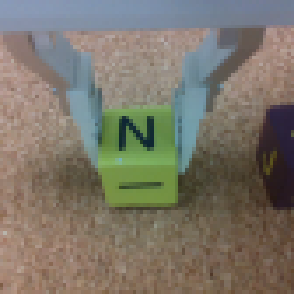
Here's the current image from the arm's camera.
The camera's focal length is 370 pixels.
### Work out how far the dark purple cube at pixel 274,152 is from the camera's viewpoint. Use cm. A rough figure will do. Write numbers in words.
seventeen centimetres

